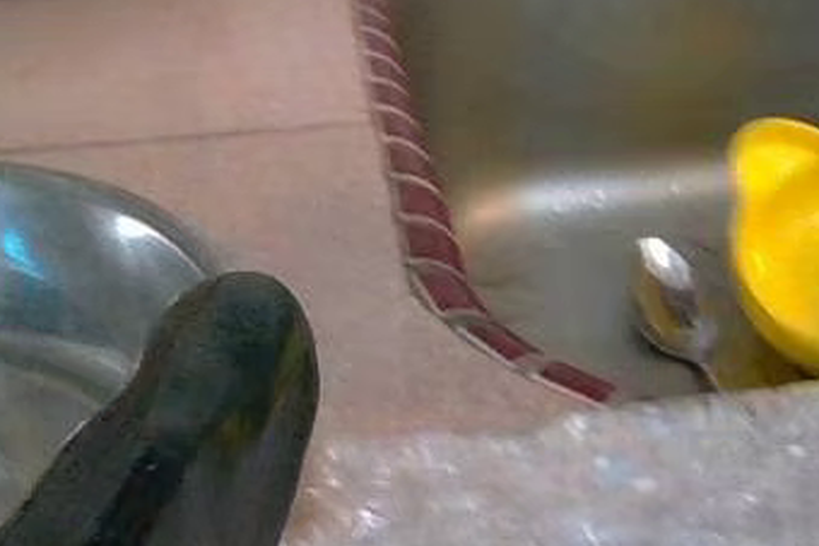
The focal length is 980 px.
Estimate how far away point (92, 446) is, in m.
0.07
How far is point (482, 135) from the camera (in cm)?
45.0
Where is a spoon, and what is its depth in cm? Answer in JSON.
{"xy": [670, 313], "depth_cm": 43.0}
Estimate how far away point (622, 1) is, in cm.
45.2
